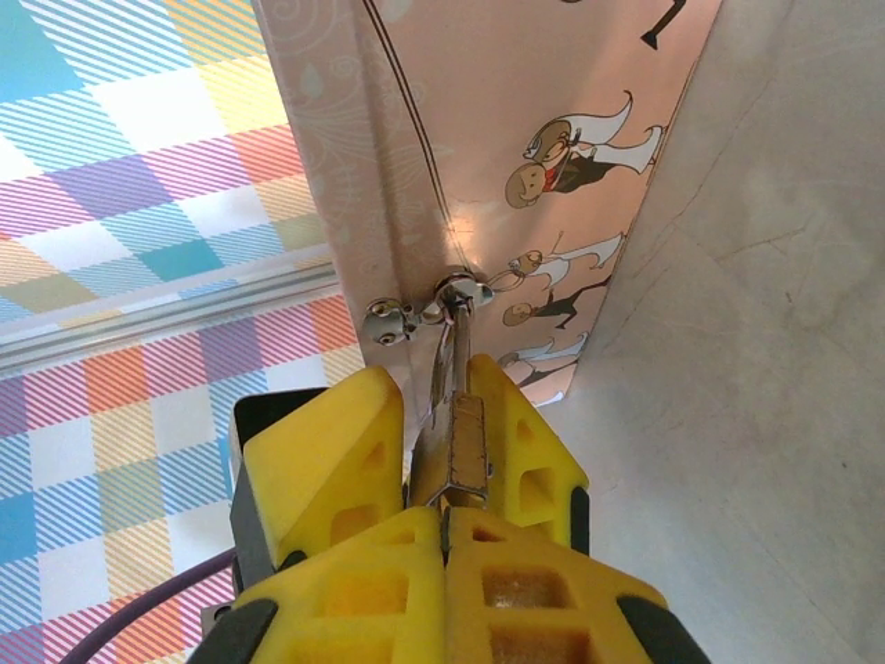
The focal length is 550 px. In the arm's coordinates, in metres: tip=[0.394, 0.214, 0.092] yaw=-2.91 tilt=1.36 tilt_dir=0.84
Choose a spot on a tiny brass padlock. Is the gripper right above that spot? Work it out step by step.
Tiny brass padlock: at (466, 450)
Going straight down, the gripper lands at: (847, 424)
Offset right in the image ~ -0.015 m
Offset up in the image ~ -0.005 m
Image right, in the arm's axes = (cos(yaw), sin(yaw)) = (cos(-2.91), sin(-2.91)) = (-0.973, -0.230)
Image up, in the arm's axes = (-sin(yaw), cos(yaw)) = (0.230, -0.973)
Move = offset right * image right + offset up * image up = -0.015 * (-0.973, -0.230) + (-0.005) * (0.230, -0.973) = (0.013, 0.008) m
Target = tip + move = (0.394, 0.214) + (0.013, 0.008) = (0.407, 0.222) m
Length of the move = sqrt(0.013**2 + 0.008**2) = 0.015 m
Lined up (within 0.02 m)? 0.015 < 0.02, so yes
